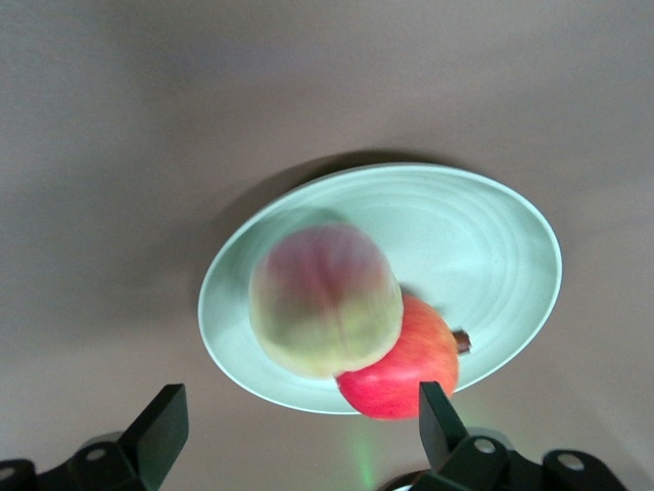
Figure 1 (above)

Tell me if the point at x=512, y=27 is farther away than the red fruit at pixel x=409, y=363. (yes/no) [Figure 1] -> No.
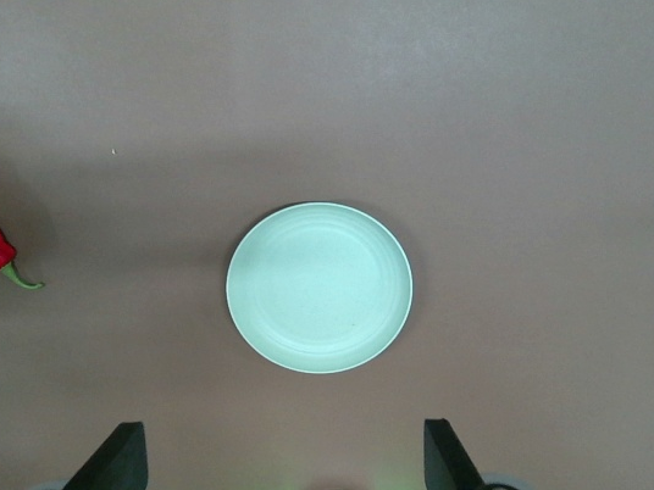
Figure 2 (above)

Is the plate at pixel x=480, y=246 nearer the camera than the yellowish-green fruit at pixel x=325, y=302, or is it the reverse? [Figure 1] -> Between the plate at pixel x=480, y=246 and the yellowish-green fruit at pixel x=325, y=302, the lens is nearest to the yellowish-green fruit.
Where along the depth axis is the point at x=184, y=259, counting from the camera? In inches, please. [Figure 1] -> Along the camera's viewing axis, the point at x=184, y=259 is 9.6 in out.
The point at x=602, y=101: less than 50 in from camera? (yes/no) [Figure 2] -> Yes.
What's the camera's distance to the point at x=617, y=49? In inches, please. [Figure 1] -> The picture puts the point at x=617, y=49 at a depth of 7.2 in.
